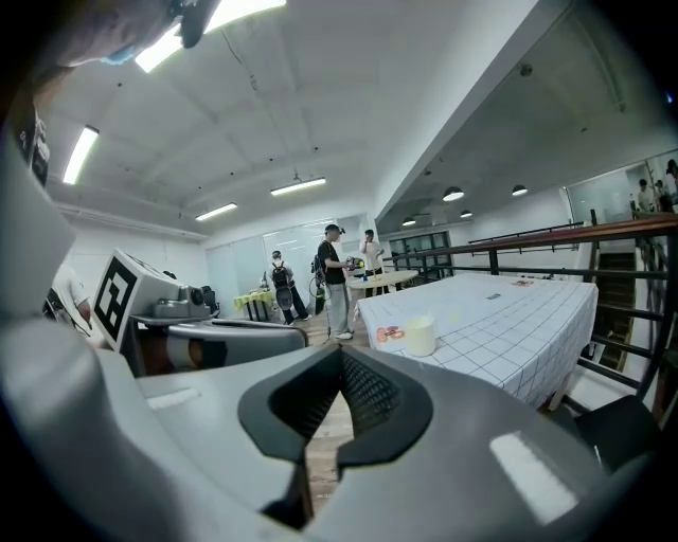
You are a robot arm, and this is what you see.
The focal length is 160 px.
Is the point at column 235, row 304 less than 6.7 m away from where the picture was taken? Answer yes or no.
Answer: yes
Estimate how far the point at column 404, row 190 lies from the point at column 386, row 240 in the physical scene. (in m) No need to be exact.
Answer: Somewhere around 3.6 m.
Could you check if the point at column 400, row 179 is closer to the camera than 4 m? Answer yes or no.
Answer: yes
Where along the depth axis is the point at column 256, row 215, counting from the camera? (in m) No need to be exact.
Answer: Roughly 4.3 m from the viewpoint.
